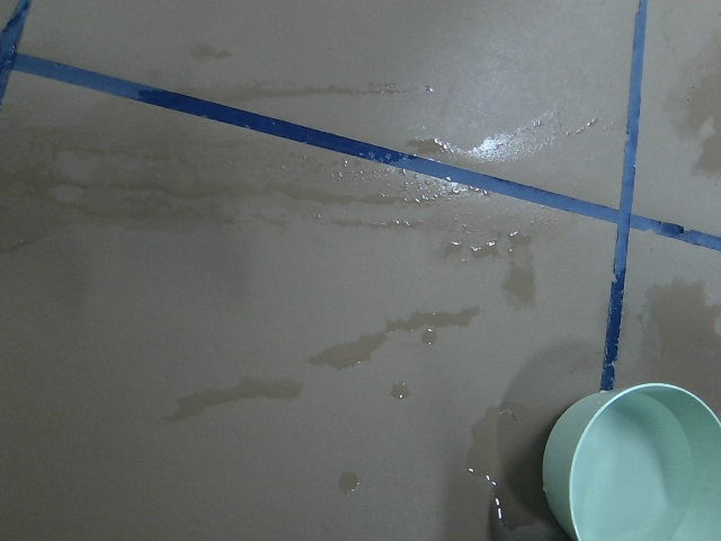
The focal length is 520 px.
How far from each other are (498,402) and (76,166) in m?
0.283

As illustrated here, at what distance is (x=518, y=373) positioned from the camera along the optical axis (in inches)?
13.31

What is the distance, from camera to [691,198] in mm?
386

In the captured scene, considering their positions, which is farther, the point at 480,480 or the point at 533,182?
the point at 533,182

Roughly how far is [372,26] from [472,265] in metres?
0.165

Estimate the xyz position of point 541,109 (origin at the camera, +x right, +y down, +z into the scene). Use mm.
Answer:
(124, -113, 360)

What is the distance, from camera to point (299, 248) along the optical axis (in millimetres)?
310

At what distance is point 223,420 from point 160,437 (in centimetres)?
3.3

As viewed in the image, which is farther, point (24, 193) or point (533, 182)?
point (533, 182)

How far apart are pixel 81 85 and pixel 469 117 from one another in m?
0.232

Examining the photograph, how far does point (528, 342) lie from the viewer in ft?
1.122

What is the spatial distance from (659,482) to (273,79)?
35.8 centimetres

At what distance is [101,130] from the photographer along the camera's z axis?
288 mm

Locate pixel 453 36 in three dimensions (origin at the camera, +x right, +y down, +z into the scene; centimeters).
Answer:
(6.1, -15.8, 34.8)

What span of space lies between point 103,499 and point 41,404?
0.059 m

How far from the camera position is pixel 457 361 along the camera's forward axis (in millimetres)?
328

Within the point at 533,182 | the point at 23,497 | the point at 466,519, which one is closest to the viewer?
the point at 23,497

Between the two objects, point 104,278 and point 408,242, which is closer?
point 104,278

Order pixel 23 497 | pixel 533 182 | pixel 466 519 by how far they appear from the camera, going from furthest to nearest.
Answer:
pixel 533 182 → pixel 466 519 → pixel 23 497

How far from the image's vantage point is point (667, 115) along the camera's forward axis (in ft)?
1.272

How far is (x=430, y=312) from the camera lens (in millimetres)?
327

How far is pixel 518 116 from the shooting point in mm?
355

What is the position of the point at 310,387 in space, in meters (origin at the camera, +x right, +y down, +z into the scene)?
(-0.029, 0.066, 0.304)
